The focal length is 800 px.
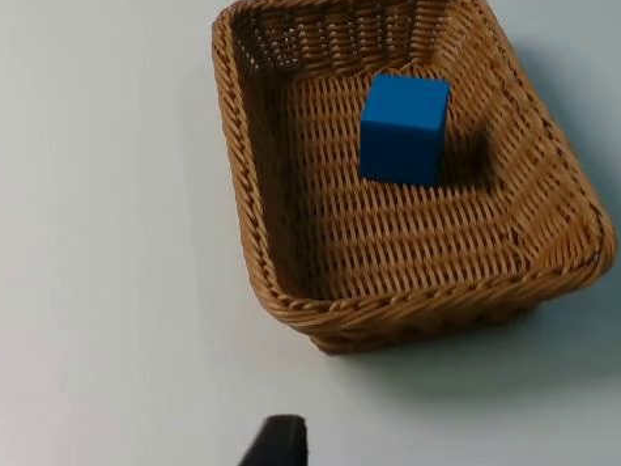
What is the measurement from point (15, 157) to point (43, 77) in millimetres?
91

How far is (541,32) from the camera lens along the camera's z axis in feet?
2.181

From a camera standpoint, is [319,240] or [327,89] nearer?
[319,240]

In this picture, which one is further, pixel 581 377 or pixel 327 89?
pixel 327 89

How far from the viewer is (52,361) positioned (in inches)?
18.45

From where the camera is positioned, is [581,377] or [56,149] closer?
[581,377]

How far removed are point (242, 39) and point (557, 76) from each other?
0.808ft

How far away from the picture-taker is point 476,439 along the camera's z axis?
426 millimetres

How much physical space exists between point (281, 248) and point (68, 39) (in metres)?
0.320

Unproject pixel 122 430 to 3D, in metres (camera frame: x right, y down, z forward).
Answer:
(-0.101, 0.106, 0.438)

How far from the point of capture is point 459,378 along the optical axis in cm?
45.0

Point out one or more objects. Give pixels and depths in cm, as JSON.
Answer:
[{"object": "blue cube", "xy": [405, 126], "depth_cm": 49.9}, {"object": "basket", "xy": [548, 173], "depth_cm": 47.7}]

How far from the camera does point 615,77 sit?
0.622m

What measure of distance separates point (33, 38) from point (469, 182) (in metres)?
0.385

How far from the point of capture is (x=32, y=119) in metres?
0.610

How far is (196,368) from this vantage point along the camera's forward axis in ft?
1.516

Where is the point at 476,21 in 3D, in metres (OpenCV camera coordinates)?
(0.119, -0.152, 0.576)

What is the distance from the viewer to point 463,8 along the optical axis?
1.934ft
